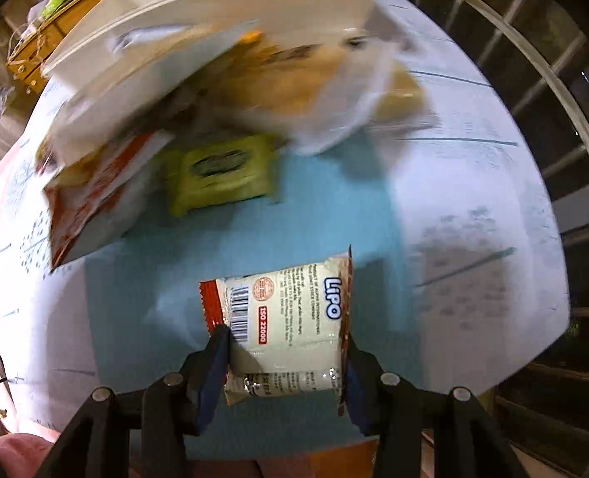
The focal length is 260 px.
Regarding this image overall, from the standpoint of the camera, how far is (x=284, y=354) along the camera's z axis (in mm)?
98

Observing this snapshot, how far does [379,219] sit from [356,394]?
4.30 inches

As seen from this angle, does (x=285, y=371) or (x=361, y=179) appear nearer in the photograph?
(x=285, y=371)

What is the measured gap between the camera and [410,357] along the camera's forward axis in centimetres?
13.5

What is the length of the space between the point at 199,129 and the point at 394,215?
0.148m

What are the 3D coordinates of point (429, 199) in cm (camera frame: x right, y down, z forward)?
(9.3, -2.9, 15.8)

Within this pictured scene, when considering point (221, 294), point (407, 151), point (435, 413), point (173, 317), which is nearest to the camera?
point (435, 413)

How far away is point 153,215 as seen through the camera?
15.8cm

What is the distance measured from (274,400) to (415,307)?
0.104 m

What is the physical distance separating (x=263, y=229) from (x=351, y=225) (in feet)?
0.177

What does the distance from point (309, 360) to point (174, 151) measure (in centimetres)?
16.0

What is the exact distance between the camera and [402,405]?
58 millimetres

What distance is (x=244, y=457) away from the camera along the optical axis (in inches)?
4.73

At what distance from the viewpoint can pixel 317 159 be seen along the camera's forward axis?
16.4 centimetres

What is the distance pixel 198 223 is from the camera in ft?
0.510

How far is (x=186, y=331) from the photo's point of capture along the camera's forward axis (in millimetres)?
140

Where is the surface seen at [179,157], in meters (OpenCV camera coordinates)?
(-0.078, -0.058, 0.158)

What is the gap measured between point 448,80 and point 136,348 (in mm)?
359

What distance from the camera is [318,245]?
151 mm

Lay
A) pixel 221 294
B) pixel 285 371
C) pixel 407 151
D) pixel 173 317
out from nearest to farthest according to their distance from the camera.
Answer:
pixel 285 371 < pixel 221 294 < pixel 173 317 < pixel 407 151

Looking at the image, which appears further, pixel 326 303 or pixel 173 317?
pixel 173 317

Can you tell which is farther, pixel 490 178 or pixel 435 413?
pixel 490 178

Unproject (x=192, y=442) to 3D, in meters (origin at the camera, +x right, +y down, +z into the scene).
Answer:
(-0.067, 0.136, 0.120)
